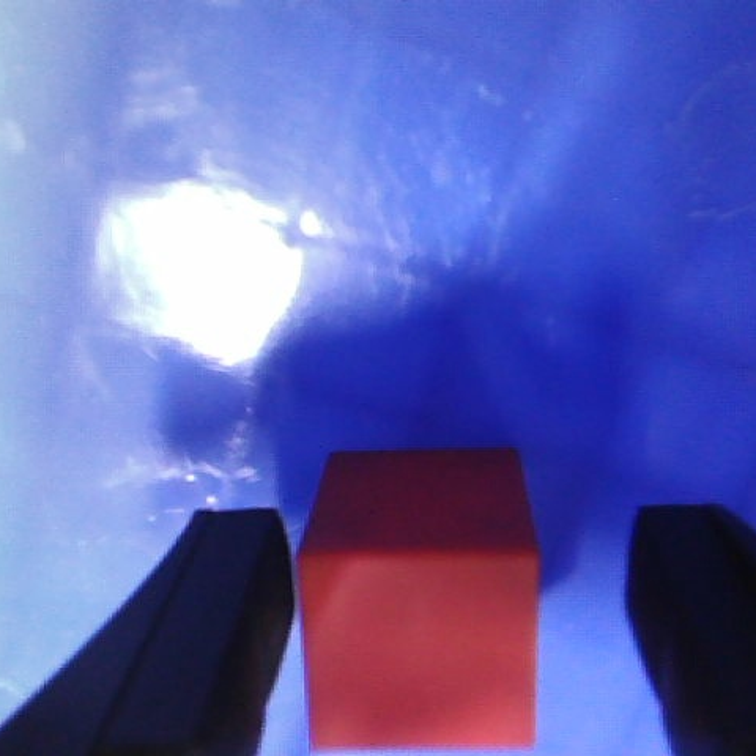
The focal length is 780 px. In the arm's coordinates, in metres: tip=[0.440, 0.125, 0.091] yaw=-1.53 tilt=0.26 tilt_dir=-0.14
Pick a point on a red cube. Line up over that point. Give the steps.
Red cube: pixel (419, 616)
Spot straight below the gripper: (445, 547)
Error right in the image ≈ -0.004 m
Error up in the image ≈ -0.009 m
Image right, in the arm's axes = (cos(yaw), sin(yaw)) = (cos(-1.53), sin(-1.53)) = (0.041, -0.999)
Image up, in the arm's axes = (-sin(yaw), cos(yaw)) = (0.999, 0.041)
Move = error right × image right + error up × image up = -0.004 × (0.041, -0.999) + (-0.009) × (0.999, 0.041) = (-0.009, 0.004) m
Target = tip + move = (0.440, 0.125) + (-0.009, 0.004) = (0.431, 0.129) m
Length of the move = √((-0.009)² + 0.004²) = 0.010 m
Lined up already (within 0.02 m)? 0.010 < 0.02, so yes
